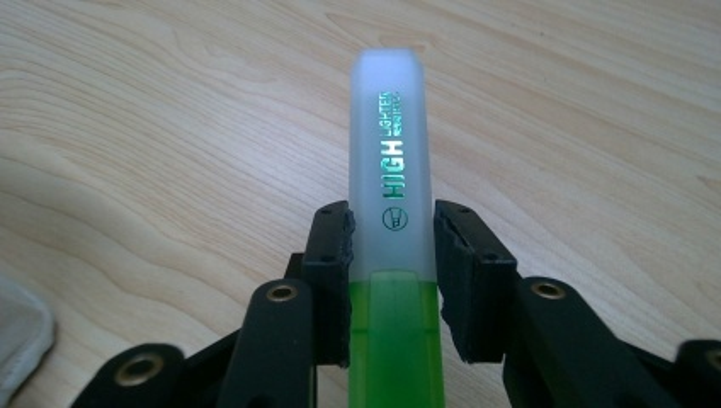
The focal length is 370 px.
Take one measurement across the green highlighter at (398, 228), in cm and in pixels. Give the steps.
Actual size ≈ 1.8 cm
Edges: (356, 228), (432, 228)
Size in pixels = 432 - 356 = 76 px
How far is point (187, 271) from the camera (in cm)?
15.9
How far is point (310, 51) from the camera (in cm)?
21.4
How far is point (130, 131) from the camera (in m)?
0.189
